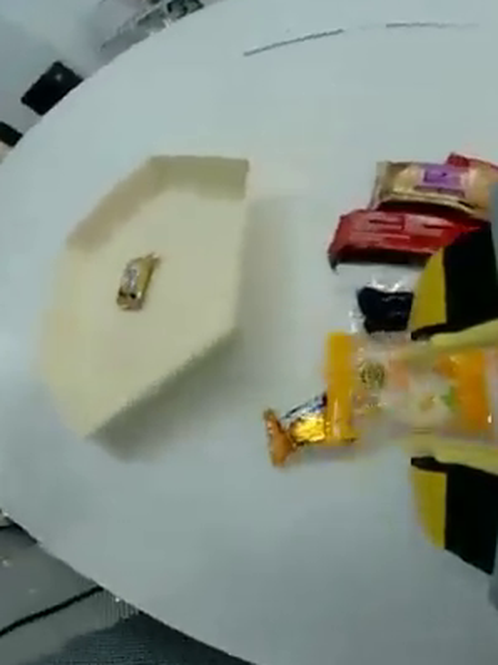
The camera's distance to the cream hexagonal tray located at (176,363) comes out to 176 millimeters.
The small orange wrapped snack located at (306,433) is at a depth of 152 millimeters.
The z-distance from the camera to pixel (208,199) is 246 millimeters.
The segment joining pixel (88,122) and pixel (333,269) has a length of 651 millimeters.
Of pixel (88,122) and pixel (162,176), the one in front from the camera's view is pixel (162,176).
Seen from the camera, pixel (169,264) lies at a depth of 241 millimeters.
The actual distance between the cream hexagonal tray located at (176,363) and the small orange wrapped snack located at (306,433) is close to 74 millimeters.
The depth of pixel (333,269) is 184 millimeters.
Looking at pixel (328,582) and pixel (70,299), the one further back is pixel (70,299).
